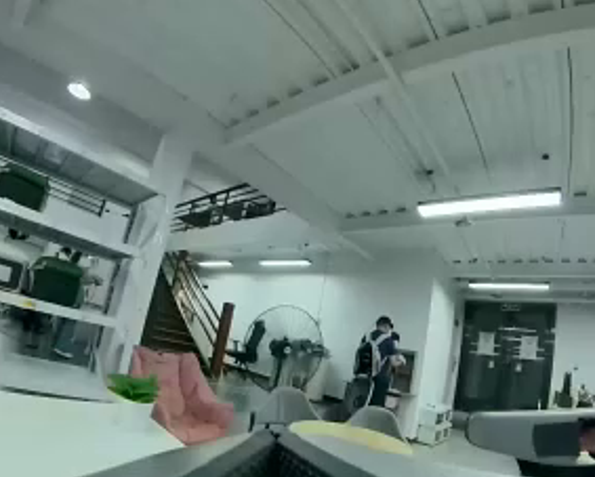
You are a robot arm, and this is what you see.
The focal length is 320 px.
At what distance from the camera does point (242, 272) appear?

Approximately 6.25m.

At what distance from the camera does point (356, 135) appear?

Approximately 2.64m.

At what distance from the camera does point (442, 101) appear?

Approximately 2.08m.

